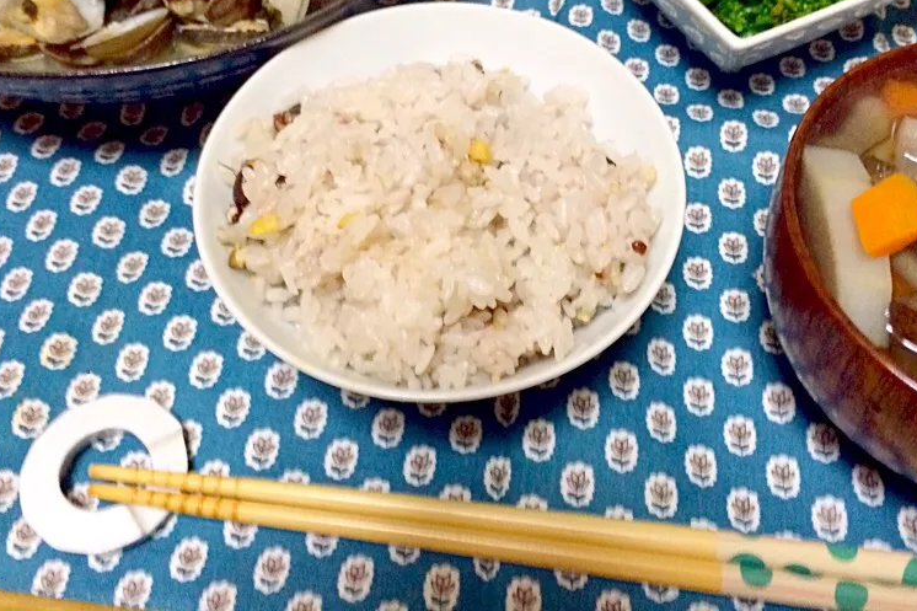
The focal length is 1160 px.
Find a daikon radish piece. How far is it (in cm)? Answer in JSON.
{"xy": [843, 240], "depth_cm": 25.9}
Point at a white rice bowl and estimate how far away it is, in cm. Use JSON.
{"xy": [439, 204], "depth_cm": 28.4}
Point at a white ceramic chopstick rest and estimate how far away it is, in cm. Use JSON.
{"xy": [62, 457], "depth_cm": 27.3}
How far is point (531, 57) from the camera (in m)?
0.327
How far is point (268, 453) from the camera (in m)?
0.280
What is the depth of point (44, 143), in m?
0.333
